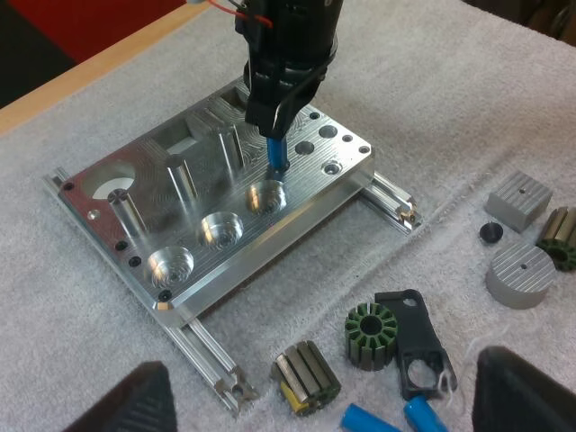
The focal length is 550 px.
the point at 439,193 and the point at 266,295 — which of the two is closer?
the point at 266,295

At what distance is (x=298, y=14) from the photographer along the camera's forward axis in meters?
0.352

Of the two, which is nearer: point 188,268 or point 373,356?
point 373,356

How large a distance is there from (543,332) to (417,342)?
0.105 metres

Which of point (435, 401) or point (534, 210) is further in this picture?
point (534, 210)

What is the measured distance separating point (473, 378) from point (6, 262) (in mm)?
442

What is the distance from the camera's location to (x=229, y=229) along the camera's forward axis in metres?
0.471

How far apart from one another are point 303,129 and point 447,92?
0.667ft

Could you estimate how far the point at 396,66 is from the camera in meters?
0.670

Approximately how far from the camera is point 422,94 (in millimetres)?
635

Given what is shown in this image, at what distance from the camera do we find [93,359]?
18.35 inches

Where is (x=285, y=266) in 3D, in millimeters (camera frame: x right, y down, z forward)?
(-12, 38, 507)

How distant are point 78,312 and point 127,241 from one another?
88 mm

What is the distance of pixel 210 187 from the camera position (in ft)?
1.633

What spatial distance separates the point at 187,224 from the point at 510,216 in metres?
0.290

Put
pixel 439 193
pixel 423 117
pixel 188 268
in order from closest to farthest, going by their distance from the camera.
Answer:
pixel 188 268 < pixel 439 193 < pixel 423 117

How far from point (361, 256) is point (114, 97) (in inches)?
15.02

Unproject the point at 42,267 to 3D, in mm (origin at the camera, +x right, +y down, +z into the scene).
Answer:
(-245, 40, 529)

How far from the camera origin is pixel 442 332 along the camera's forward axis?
455 mm

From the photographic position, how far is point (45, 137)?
645mm

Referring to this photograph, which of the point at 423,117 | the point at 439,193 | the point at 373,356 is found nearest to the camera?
the point at 373,356

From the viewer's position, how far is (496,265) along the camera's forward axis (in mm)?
457

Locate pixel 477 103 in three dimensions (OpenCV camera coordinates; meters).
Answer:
(0.200, -0.137, 0.618)
